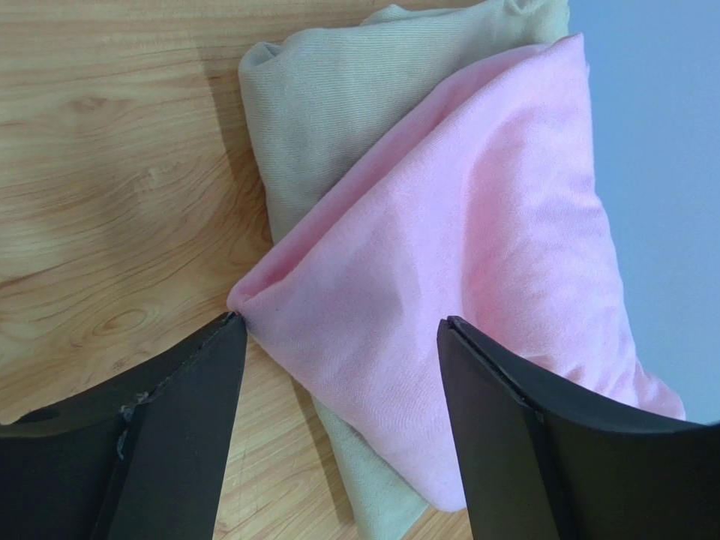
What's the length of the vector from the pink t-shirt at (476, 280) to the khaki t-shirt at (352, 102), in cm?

Just about 8.6 cm.

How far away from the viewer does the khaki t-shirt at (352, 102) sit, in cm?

Roughly 16.6 cm.

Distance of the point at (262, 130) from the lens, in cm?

Depth: 15.6 cm.

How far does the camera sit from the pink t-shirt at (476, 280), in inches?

Roughly 7.8 in.

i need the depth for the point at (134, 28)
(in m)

Around 0.145 m.

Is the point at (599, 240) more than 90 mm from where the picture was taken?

yes

